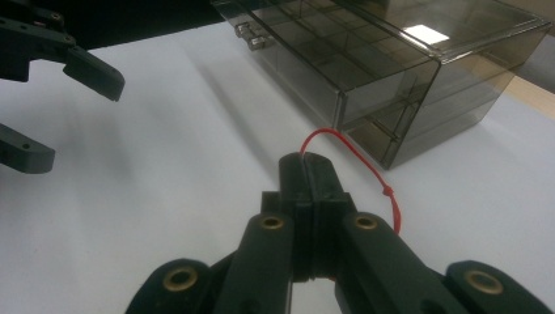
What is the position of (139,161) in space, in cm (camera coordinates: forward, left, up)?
(24.8, 12.0, -0.4)

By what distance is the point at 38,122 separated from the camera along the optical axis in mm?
275

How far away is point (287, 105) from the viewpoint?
0.30 meters

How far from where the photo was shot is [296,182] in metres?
0.09

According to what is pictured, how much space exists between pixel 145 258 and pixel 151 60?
0.25 meters

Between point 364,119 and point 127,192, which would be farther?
point 127,192

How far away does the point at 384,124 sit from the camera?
0.23 meters

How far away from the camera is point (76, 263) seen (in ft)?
0.62

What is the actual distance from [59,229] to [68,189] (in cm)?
3.6

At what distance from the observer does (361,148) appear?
10.51 inches

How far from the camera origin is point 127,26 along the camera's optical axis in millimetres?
467

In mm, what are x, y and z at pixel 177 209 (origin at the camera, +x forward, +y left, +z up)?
(219, 77, -41)

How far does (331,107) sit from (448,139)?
169mm

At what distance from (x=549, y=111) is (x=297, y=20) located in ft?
1.07

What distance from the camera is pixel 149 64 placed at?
13.55 inches

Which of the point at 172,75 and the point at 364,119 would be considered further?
the point at 172,75

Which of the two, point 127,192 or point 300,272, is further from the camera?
point 127,192
